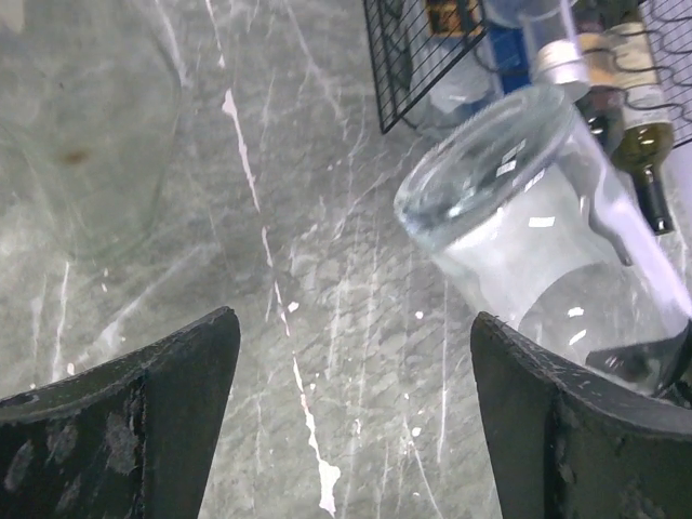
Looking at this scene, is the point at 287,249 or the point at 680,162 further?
the point at 680,162

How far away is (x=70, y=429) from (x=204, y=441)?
0.194ft

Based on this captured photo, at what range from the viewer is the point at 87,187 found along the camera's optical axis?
0.570ft

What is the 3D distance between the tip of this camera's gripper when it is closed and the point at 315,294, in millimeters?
214

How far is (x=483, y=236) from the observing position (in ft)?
0.651

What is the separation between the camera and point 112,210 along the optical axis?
217 millimetres

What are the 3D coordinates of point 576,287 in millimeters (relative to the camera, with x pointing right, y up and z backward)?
(106, -13, -208)

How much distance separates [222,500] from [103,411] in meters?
0.268

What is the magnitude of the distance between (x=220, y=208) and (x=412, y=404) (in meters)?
0.215

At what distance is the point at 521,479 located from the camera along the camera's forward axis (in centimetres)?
9.9

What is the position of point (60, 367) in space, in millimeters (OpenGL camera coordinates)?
(-169, -64, -284)

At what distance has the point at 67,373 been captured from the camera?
28.5cm

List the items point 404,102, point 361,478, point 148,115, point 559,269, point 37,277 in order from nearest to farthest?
point 148,115, point 559,269, point 37,277, point 361,478, point 404,102

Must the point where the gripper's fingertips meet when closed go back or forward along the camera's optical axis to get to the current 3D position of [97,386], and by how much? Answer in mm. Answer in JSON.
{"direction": "back", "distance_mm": 65}

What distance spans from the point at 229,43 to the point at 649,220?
1.523 ft

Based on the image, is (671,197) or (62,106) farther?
(671,197)

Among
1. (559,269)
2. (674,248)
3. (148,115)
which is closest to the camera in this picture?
(148,115)

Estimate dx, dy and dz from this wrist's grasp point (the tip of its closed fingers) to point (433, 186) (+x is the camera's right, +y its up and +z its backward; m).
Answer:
(0.037, 0.052, -0.063)

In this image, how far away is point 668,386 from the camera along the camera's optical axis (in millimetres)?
246

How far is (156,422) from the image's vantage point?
0.091 metres

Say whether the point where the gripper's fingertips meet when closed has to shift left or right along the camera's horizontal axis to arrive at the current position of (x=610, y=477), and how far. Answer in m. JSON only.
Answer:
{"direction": "right", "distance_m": 0.035}

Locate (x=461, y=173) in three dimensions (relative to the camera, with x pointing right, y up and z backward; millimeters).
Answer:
(52, 39, -208)

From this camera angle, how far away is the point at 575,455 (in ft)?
0.244

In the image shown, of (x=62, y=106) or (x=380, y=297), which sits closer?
(x=62, y=106)

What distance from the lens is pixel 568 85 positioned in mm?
288

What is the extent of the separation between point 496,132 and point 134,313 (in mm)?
244

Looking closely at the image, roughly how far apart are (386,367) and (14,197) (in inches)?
10.90
